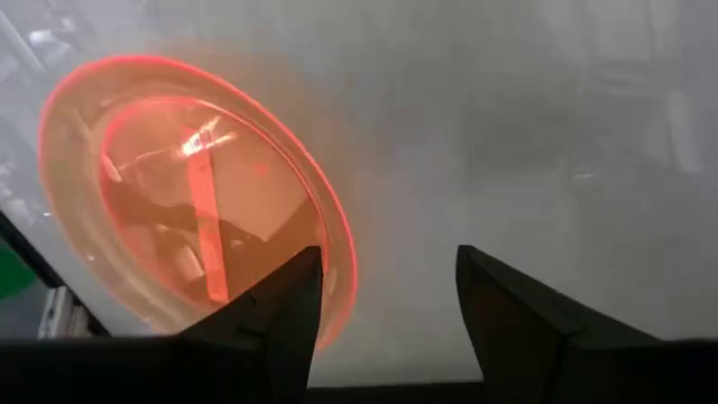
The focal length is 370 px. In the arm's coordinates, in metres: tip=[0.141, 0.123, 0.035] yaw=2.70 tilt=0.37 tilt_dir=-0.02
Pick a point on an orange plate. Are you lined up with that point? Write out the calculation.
Orange plate: at (168, 192)
Spot straight below the gripper: (423, 192)
Error right in the picture ≈ -0.134 m
Error up in the picture ≈ -0.020 m
Picture right, in the arm's axes = (cos(yaw), sin(yaw)) = (cos(2.70), sin(2.70)) = (-0.904, 0.427)
Picture up, in the arm's axes = (-sin(yaw), cos(yaw)) = (-0.427, -0.904)
Move = error right × picture right + error up × picture up = -0.134 × (-0.904, 0.427) + (-0.020) × (-0.427, -0.904) = (0.130, -0.039) m
Goal = tip + move = (0.141, 0.123) + (0.130, -0.039) = (0.271, 0.084) m
Length of the move = √(0.130² + (-0.039)²) = 0.136 m
Lined up (within 0.02 m)? 0.136 ≥ 0.02, so no
